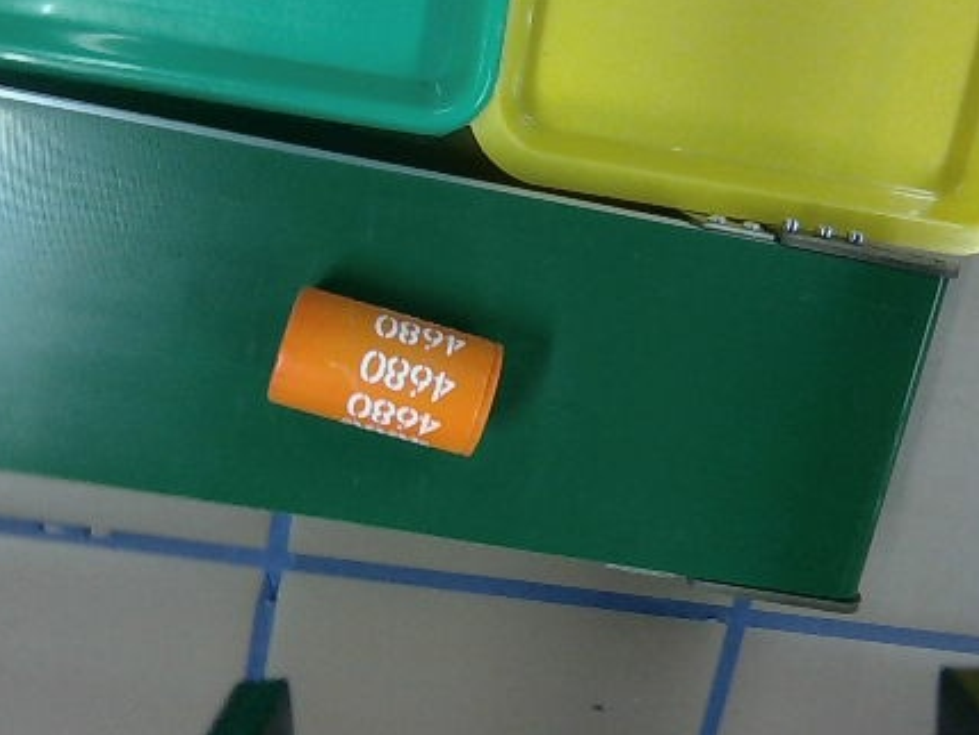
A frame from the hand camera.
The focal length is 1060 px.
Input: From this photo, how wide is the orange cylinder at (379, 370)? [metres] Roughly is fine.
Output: about 0.05m
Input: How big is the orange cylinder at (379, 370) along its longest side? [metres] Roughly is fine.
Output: about 0.08m
